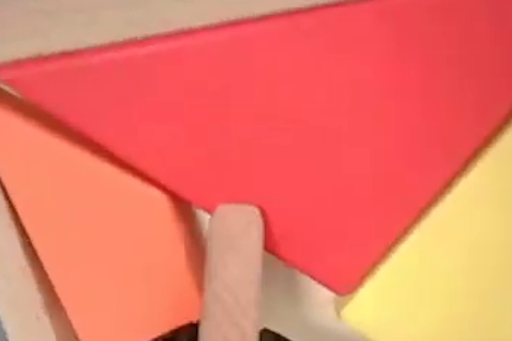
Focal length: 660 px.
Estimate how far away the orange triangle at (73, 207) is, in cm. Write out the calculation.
Physical size ≈ 2.3 cm
Edge pixels: (25, 232), (137, 176)
Size in pixels = sqrt((137 - 25)^2 + (232 - 176)^2) = 125 px
Distance from the camera = focal length * physical size / size in pixels = 660 * 2.3 / 125 = 12.1 cm
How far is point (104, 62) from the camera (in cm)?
10.3
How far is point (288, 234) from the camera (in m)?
0.117
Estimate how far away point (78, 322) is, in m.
0.126
